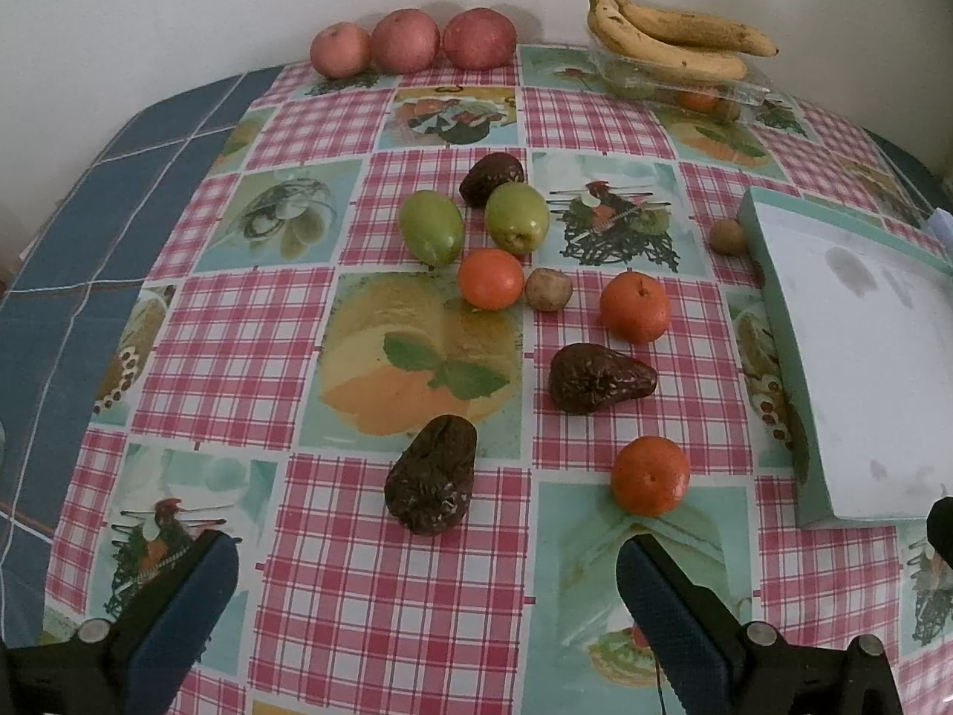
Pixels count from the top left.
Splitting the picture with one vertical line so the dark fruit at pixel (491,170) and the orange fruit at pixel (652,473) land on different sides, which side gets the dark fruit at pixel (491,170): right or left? left
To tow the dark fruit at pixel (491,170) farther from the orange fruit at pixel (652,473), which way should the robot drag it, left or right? left
